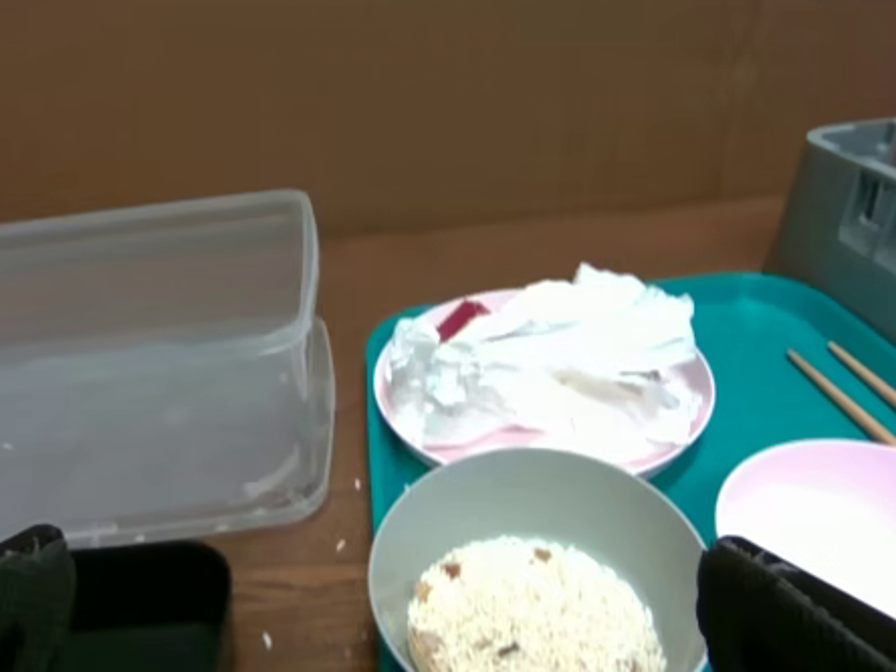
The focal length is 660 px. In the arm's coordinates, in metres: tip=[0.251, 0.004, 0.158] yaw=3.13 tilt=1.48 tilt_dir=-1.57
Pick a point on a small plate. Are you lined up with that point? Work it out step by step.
Small plate: at (872, 541)
Going straight down, the gripper lands: below the image
Offset right in the image ≈ 0.188 m
Offset up in the image ≈ 0.120 m
Image right, in the arm's axes = (cos(yaw), sin(yaw)) = (cos(3.13), sin(3.13)) = (-1.000, 0.012)
Image up, in the arm's axes = (-sin(yaw), cos(yaw)) = (-0.012, -1.000)
Move = offset right × image right + offset up × image up = 0.188 × (-1.000, 0.012) + 0.120 × (-0.012, -1.000) = (-0.189, -0.118) m
Goal = tip + move = (0.251, 0.004) + (-0.189, -0.118) = (0.062, -0.114) m
Distance to move = √((-0.189)² + (-0.118)²) = 0.223 m
Lined up (within 0.02 m)? 0.223 ≥ 0.02, so no
